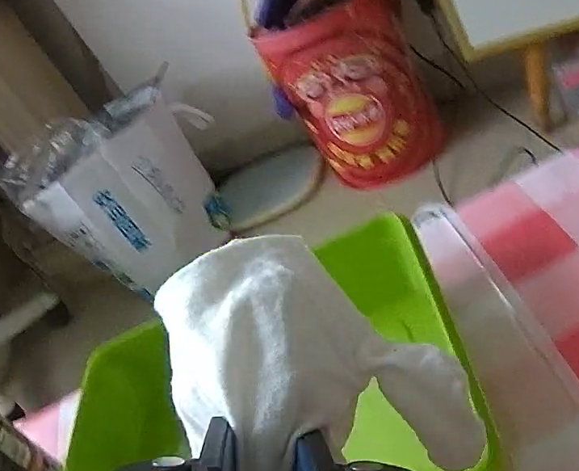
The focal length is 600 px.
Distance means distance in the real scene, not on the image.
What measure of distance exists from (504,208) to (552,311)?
0.114 m

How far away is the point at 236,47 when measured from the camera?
4.145 feet

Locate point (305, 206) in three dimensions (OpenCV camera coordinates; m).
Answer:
(0.033, -0.059, 1.215)

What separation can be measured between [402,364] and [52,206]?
1.086 m

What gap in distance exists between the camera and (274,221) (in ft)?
4.010

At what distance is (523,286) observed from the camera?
0.364 m

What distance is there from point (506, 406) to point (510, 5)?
0.717 m

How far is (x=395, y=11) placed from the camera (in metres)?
1.034

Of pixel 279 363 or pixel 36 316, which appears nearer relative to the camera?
pixel 279 363

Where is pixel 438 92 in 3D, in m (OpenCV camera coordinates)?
(0.301, -0.291, 1.170)

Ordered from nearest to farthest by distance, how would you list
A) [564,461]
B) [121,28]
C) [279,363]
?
1. [279,363]
2. [564,461]
3. [121,28]

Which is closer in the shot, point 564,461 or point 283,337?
point 283,337

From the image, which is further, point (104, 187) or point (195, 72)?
point (195, 72)

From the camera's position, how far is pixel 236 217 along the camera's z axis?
1285 mm

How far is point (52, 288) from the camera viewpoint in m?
1.439

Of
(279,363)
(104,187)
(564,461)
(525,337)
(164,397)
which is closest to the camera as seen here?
(279,363)

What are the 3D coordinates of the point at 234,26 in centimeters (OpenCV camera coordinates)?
(-11.2, -44.8, 123.0)

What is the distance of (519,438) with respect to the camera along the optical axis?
0.286m

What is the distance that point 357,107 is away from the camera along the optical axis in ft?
3.383

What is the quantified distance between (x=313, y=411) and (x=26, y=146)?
3.748ft

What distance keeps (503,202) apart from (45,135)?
0.951 meters

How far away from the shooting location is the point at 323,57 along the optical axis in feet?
3.225

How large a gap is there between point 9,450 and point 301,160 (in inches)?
40.60
